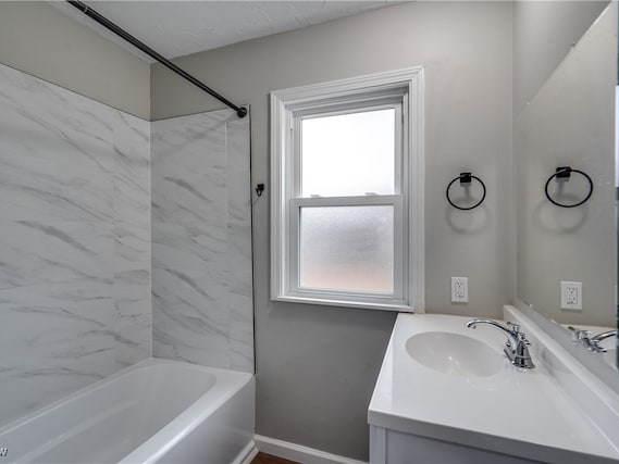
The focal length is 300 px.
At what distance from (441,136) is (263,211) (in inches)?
42.2

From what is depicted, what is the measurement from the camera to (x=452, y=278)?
1.57m

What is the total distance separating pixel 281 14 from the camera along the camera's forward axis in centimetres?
171

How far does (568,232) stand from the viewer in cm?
98

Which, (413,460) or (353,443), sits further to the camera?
(353,443)

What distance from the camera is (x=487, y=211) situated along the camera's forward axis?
153 cm

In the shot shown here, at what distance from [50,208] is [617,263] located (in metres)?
2.26

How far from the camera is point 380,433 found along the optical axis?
775 mm

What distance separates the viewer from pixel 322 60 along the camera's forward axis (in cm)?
179

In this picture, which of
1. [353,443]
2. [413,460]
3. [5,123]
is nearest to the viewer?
[413,460]

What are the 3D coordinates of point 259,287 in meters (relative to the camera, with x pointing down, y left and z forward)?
(0.35, 0.32, 1.92)

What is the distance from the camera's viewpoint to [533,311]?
122cm

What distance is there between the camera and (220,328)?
201 centimetres

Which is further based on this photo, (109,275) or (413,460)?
(109,275)

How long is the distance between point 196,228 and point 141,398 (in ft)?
3.81

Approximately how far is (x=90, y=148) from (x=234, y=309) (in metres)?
1.33

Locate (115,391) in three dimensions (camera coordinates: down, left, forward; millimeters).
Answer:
(994, 1207, 1833)

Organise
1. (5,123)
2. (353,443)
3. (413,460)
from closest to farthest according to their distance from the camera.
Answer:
1. (413,460)
2. (5,123)
3. (353,443)

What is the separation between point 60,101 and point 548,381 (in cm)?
250

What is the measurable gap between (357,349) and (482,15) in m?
1.83

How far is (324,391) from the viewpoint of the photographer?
1.79m

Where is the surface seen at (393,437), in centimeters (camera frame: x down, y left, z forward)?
(51, -21, 77)
